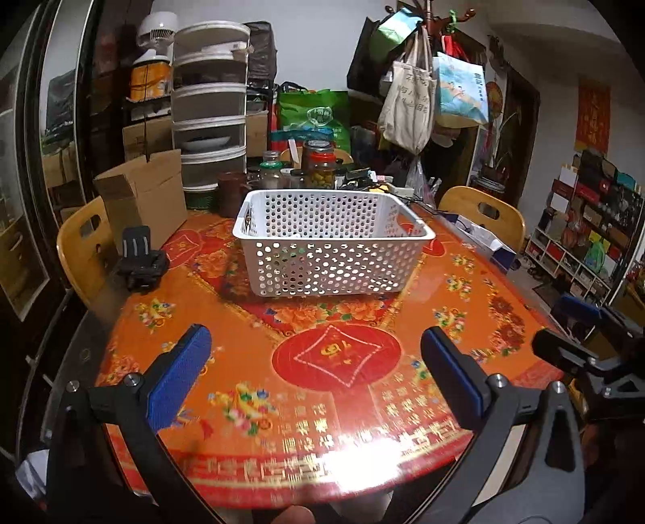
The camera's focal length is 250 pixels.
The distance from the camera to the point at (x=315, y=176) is 779mm.
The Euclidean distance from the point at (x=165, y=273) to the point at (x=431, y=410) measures 507mm.
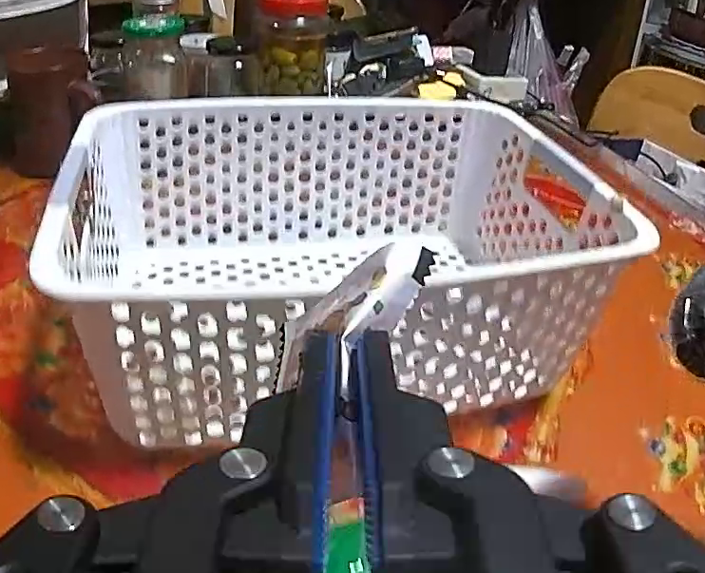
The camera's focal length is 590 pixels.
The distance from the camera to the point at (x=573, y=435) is 333mm.
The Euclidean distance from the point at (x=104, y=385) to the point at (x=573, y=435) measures 264mm.
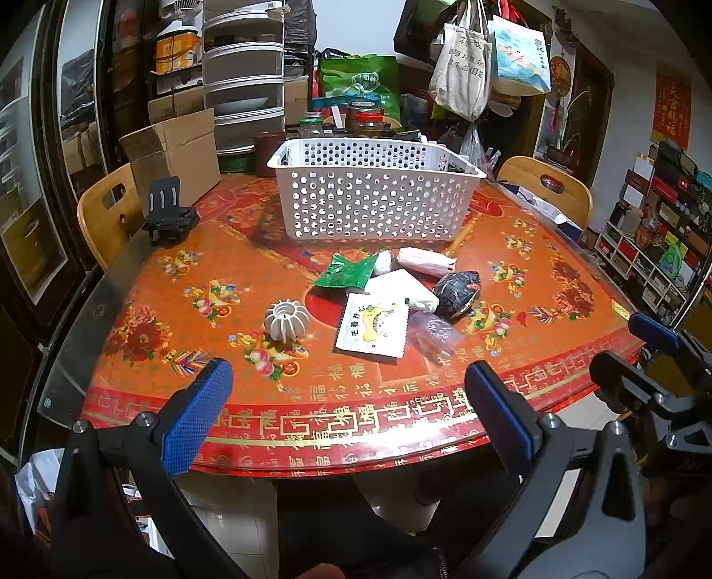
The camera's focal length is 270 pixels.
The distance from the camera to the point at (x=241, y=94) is 575mm.
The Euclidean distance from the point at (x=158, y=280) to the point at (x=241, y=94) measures 562mm.
